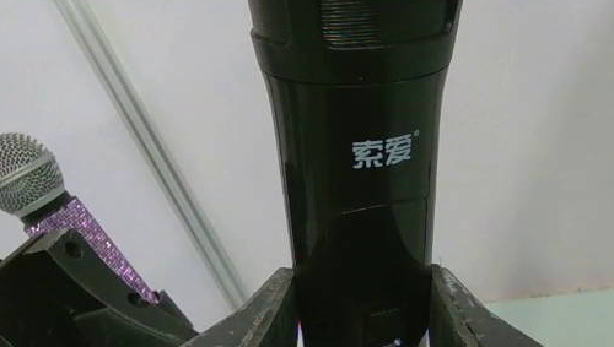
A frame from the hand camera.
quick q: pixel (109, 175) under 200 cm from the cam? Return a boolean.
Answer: true
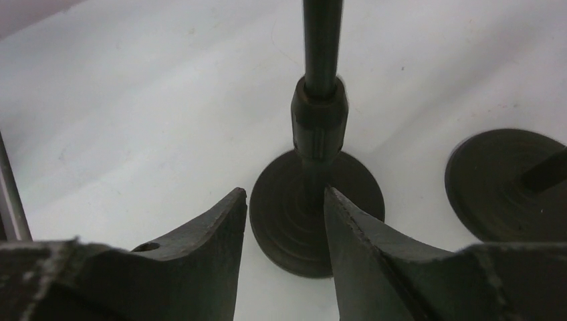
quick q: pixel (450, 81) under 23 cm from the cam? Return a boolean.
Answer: false
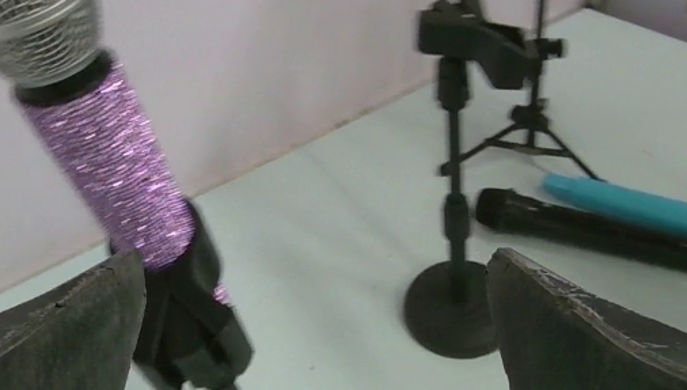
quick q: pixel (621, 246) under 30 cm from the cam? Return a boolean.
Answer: false
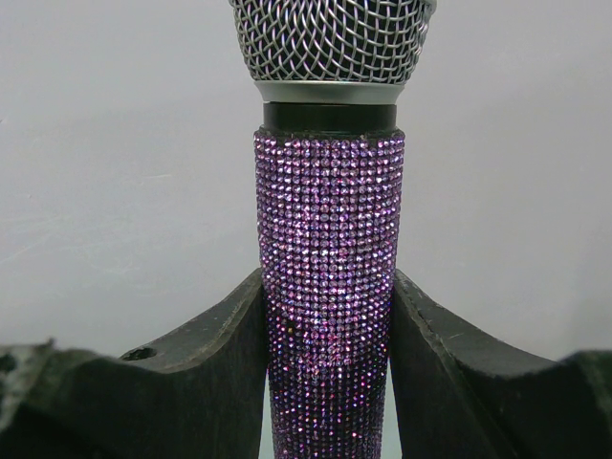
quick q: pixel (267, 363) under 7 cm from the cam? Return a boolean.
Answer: false
